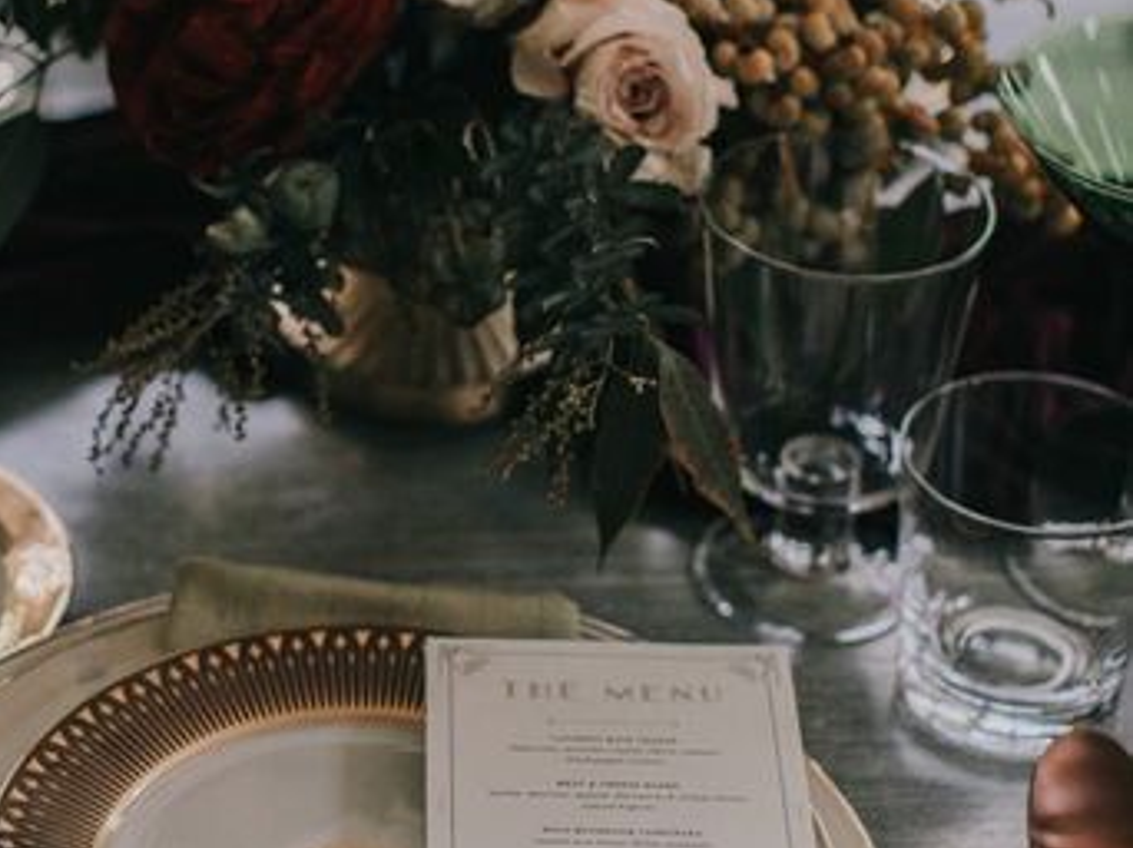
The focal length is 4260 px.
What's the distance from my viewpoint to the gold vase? 5 ft
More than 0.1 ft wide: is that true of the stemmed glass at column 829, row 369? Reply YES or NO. YES
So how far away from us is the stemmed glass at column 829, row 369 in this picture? 5 ft
